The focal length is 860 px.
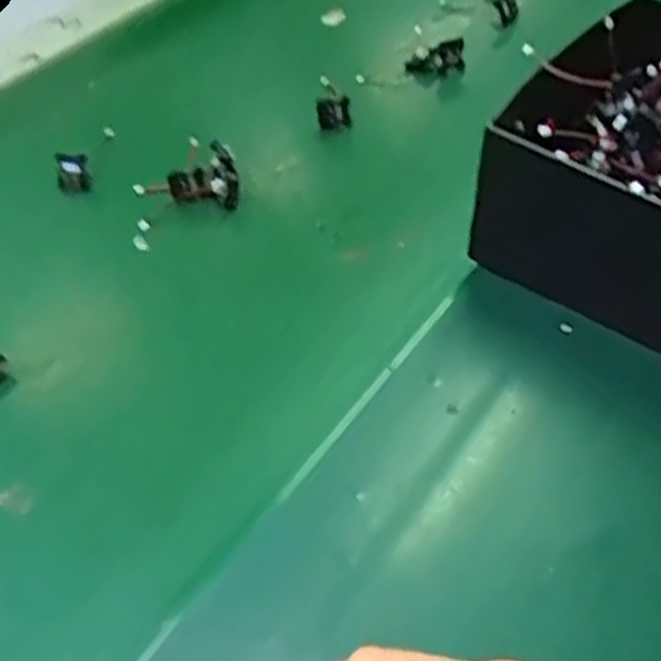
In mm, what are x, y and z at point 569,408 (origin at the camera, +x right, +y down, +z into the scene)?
(120, 39, 425)

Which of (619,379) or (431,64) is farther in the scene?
(431,64)

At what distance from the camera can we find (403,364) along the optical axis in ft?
1.439

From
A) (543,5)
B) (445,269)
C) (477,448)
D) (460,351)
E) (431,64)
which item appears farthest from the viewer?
(543,5)

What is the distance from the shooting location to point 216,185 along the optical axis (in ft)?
1.811

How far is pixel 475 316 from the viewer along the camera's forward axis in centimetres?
46.6

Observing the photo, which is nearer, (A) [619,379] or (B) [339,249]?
(A) [619,379]

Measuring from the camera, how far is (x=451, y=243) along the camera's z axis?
1.600 ft

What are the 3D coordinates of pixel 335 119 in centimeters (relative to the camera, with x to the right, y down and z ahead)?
(0.4, -15.0, 61.9)

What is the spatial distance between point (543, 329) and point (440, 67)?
301 mm

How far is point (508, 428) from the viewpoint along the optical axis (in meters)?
0.411

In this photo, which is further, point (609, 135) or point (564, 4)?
point (564, 4)

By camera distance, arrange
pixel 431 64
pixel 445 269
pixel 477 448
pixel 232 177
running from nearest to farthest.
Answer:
pixel 477 448 < pixel 445 269 < pixel 232 177 < pixel 431 64

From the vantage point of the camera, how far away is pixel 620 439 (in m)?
0.418

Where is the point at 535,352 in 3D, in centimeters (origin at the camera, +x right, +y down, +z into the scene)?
(10.7, 1.1, 44.4)

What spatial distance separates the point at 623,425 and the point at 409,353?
112 millimetres

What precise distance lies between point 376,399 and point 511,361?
0.073 meters

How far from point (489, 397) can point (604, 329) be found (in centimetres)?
8.1

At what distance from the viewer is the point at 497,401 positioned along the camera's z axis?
1.368 feet

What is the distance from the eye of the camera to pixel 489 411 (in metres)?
0.413

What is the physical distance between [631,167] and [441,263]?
4.56 inches

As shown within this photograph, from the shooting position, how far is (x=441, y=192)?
493 mm

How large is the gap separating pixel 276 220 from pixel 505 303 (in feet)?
0.549
